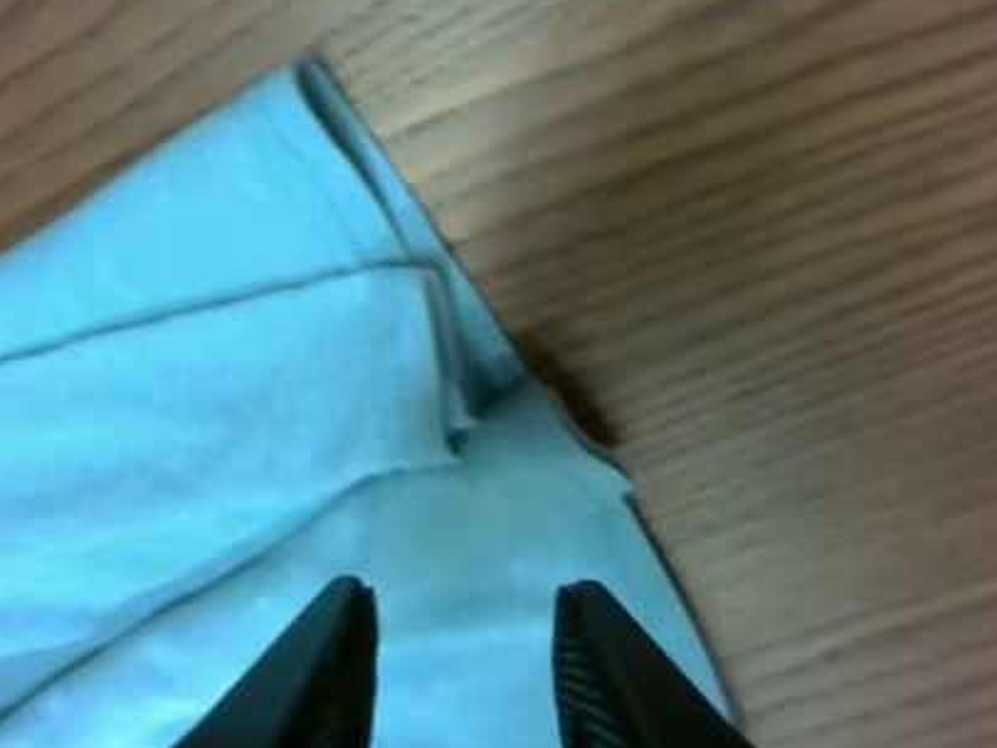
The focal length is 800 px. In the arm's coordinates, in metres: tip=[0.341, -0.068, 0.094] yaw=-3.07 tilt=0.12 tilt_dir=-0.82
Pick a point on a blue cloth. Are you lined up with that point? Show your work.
Blue cloth: at (208, 413)
Spot straight below the gripper: (496, 331)
Error right in the image ≈ -0.074 m
Error up in the image ≈ -0.026 m
Image right, in the arm's axes = (cos(yaw), sin(yaw)) = (cos(-3.07), sin(-3.07)) = (-0.997, -0.072)
Image up, in the arm's axes = (-sin(yaw), cos(yaw)) = (0.072, -0.997)
Move = error right · image right + error up · image up = -0.074 · (-0.997, -0.072) + (-0.026) · (0.072, -0.997) = (0.072, 0.031) m
Goal = tip + move = (0.341, -0.068) + (0.072, 0.031) = (0.413, -0.037) m
Length of the move = √(0.072² + 0.031²) = 0.078 m
Lined up (within 0.02 m)? 0.078 ≥ 0.02, so no
